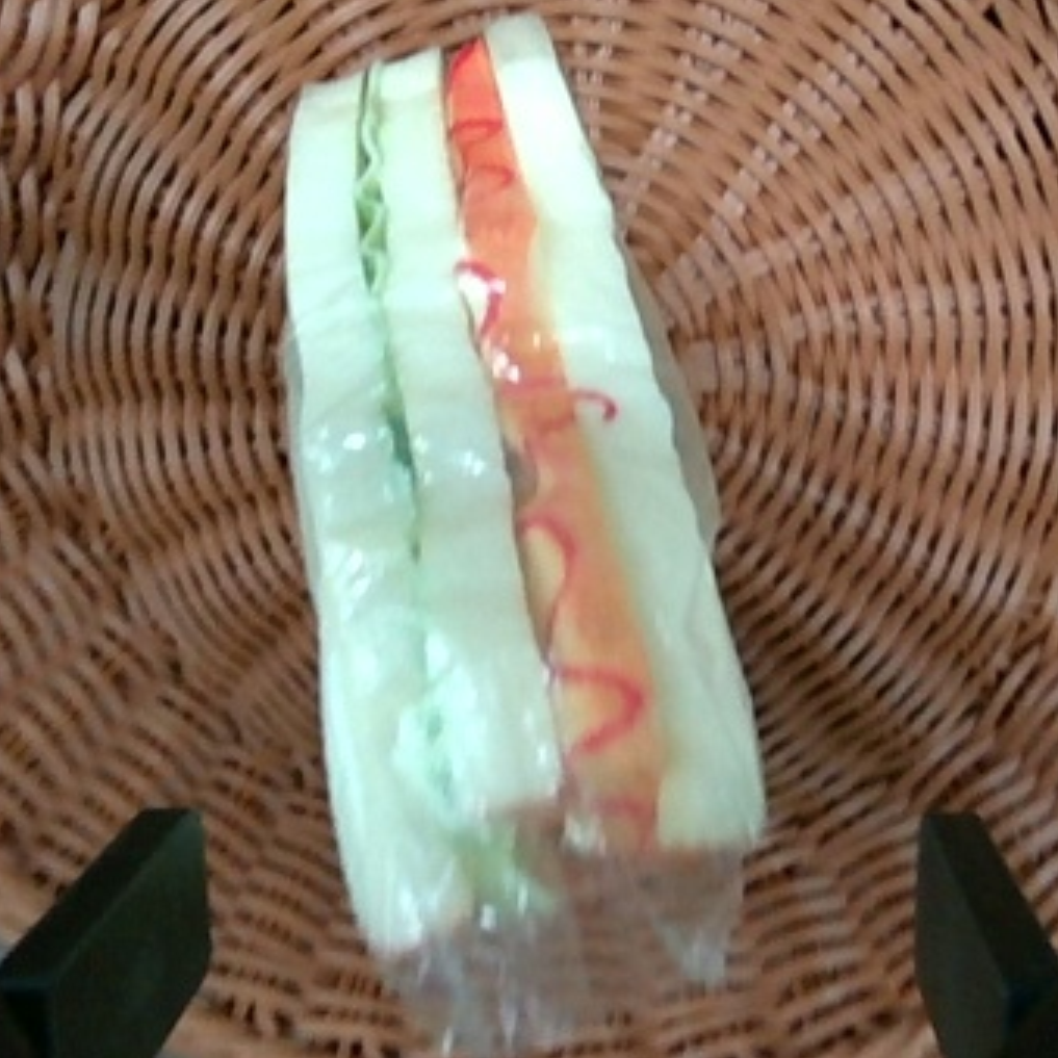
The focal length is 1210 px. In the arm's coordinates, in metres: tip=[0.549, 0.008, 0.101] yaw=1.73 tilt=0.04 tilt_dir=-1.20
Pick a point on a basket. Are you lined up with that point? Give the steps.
Basket: pixel (987, 14)
Where the gripper would land: (571, 831)
Gap right in the image ≈ 0.073 m
Gap up in the image ≈ 0.119 m
Image right, in the arm's axes = (cos(yaw), sin(yaw)) = (cos(1.73), sin(1.73)) = (-0.159, 0.987)
Image up, in the arm's axes = (-sin(yaw), cos(yaw)) = (-0.987, -0.159)
Move = gap right × image right + gap up × image up = 0.073 × (-0.159, 0.987) + 0.119 × (-0.987, -0.159) = (-0.129, 0.053) m
Goal = tip + move = (0.549, 0.008) + (-0.129, 0.053) = (0.420, 0.061) m
Distance to move = √((-0.129)² + 0.053²) = 0.139 m
Lined up (within 0.02 m)? 0.139 ≥ 0.02, so no
